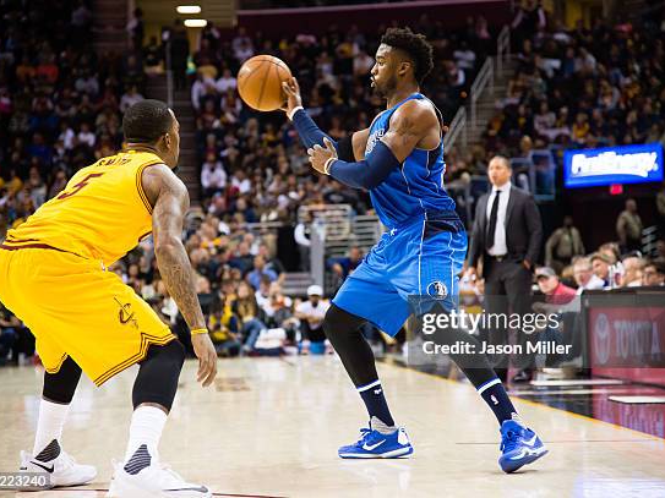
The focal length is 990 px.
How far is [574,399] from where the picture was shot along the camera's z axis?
22.7 ft

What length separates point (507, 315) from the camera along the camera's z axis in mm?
8114

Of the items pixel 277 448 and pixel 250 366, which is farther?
pixel 250 366

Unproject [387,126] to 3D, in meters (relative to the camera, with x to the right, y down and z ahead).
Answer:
(0.25, -0.57, 4.59)

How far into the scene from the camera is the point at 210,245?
1534 cm

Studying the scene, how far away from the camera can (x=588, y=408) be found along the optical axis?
6.43 metres

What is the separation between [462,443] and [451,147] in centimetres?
1529

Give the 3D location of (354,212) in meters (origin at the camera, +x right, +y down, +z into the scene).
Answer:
(0.37, -0.62, 16.79)

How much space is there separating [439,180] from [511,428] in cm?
121

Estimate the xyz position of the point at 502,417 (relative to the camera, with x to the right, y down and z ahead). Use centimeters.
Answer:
(76, 75, 442)

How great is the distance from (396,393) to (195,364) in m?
4.97

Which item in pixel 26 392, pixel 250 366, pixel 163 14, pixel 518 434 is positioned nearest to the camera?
pixel 518 434

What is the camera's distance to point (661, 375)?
7476 millimetres

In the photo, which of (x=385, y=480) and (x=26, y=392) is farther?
(x=26, y=392)

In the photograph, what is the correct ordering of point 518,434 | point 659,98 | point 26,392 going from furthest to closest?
1. point 659,98
2. point 26,392
3. point 518,434

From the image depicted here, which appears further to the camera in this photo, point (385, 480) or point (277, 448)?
point (277, 448)

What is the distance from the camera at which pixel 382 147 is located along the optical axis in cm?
444

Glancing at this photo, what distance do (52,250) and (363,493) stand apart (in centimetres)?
149

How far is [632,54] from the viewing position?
20.6 metres

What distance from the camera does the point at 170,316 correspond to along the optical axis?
13041mm

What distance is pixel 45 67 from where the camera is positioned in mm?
20673

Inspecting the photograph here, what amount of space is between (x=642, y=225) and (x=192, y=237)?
7803 mm

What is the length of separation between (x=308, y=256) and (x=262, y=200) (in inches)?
61.7
